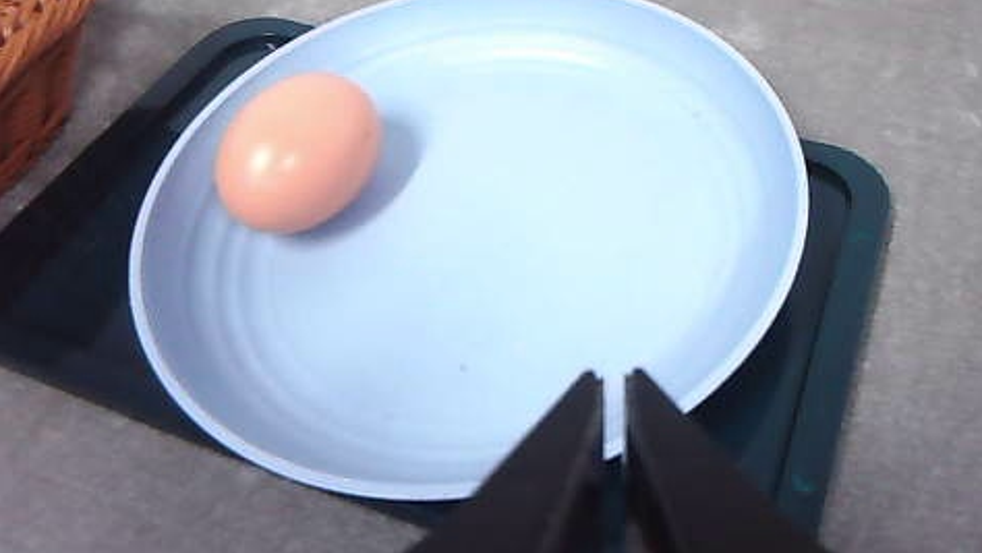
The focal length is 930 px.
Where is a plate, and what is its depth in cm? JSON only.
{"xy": [585, 197], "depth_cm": 30.5}
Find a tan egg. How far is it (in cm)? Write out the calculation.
Pixel: (299, 150)
Edge pixels: (235, 216), (361, 91)
Apparent span = sqrt((361 - 235)**2 + (216 - 91)**2) = 177 px
Actual span ~ 5.6 cm
Depth = focal length * actual span / apparent span = 930 * 5.6 / 177 = 29.4 cm
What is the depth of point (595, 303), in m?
0.278
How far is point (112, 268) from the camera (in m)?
0.298
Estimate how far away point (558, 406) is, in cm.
11.1
